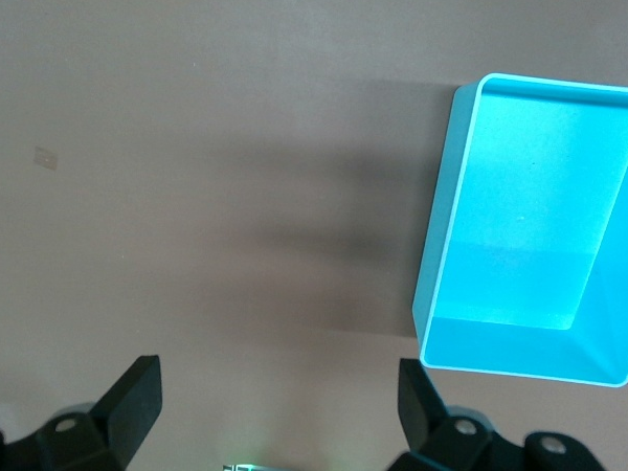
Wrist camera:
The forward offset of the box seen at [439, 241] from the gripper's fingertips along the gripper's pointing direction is 28.9 cm.
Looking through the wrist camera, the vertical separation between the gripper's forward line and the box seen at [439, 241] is 0.4 cm up.
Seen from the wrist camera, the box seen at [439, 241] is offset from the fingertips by 15.7 cm to the right.
